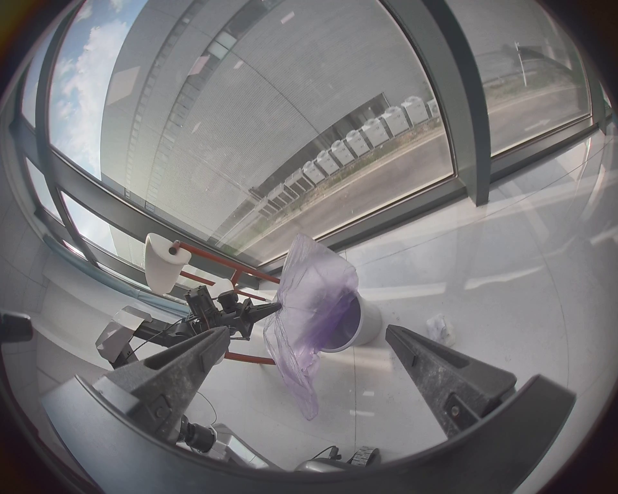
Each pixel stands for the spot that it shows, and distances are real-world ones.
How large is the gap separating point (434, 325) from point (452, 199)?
0.52 meters

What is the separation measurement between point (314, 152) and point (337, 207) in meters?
0.29

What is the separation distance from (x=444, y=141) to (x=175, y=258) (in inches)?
40.79

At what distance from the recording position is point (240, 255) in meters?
1.15

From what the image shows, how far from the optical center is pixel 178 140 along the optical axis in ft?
1.52

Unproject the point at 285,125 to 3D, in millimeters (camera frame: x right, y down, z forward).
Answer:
(-70, -396, 469)

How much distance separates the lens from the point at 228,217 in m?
0.83

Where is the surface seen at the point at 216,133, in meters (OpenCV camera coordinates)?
(-0.319, -0.399, 0.471)

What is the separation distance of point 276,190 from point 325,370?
81.5 cm

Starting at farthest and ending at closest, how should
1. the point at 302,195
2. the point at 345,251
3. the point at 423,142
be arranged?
1. the point at 345,251
2. the point at 302,195
3. the point at 423,142

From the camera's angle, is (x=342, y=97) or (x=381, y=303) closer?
(x=342, y=97)

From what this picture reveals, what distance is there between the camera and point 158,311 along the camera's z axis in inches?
84.73

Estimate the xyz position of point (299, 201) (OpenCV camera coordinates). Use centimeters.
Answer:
(-3.8, -21.1, 74.3)

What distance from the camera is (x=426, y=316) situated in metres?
0.48

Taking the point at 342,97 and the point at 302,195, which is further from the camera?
the point at 302,195

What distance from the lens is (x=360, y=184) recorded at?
0.65 m

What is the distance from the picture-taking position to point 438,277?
0.51 m

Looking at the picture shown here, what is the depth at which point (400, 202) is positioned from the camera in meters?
0.69

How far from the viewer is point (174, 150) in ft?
1.63

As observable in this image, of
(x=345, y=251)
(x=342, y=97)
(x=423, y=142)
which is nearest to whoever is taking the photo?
(x=342, y=97)

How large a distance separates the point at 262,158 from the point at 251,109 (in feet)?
0.60

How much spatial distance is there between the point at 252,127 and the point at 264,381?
48.58 inches

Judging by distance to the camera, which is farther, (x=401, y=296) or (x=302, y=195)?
(x=302, y=195)
